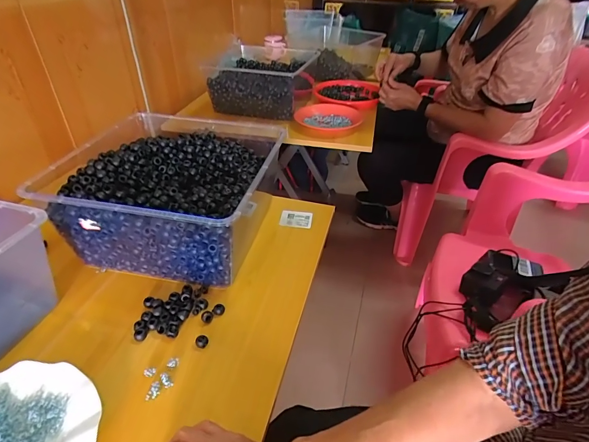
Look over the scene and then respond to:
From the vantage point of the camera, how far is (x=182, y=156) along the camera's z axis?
630 mm

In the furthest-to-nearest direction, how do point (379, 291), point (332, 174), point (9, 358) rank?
point (332, 174)
point (379, 291)
point (9, 358)

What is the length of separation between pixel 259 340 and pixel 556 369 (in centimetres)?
34.4

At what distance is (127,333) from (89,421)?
0.119 meters

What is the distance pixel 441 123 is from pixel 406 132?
10.5cm

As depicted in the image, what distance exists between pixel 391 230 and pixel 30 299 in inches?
47.57

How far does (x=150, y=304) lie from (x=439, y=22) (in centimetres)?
257.2

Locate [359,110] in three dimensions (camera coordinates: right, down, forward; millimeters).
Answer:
(199, -338, 1097)

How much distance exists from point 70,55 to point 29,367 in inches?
25.53

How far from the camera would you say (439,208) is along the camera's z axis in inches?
63.23

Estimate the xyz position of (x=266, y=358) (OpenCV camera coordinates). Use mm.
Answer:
(-38, 188, 493)

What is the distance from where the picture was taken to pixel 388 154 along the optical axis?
3.864ft

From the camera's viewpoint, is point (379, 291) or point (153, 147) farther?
point (379, 291)

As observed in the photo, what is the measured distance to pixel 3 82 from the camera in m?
0.644

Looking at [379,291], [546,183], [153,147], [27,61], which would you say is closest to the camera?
[153,147]

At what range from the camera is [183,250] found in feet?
1.625

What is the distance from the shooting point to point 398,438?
33.9 cm

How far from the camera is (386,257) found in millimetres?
1332

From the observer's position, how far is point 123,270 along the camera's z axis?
22.12 inches

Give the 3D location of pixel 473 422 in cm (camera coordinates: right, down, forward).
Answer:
(17.7, 20.0, 35.3)

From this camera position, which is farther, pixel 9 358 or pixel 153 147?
pixel 153 147

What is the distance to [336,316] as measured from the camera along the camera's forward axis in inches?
46.30

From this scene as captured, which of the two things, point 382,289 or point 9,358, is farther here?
point 382,289
